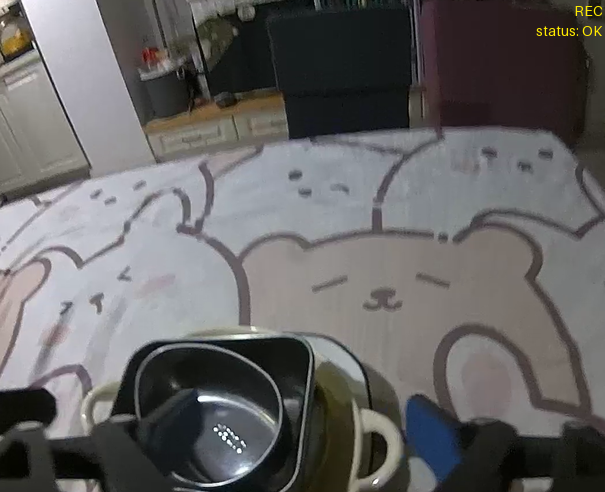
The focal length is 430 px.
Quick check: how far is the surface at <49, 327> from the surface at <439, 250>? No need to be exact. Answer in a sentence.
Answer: I'd say 47 cm.
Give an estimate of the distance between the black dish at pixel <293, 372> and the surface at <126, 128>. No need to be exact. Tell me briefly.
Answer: About 226 cm.
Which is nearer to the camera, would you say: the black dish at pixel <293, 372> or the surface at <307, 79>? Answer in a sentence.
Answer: It looks like the black dish at pixel <293, 372> is nearer.
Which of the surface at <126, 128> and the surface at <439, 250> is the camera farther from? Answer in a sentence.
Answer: The surface at <126, 128> is the farther one.
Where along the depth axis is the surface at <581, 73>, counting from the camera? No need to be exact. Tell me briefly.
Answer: 160 cm, roughly.
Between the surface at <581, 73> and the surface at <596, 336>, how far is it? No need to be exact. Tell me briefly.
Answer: Roughly 188 cm.
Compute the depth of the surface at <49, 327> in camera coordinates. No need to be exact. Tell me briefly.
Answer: 46 cm.
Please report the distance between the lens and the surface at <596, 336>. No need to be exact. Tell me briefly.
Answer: Looks like 33 cm.
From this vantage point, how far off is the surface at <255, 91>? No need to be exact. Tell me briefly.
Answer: Around 211 cm.
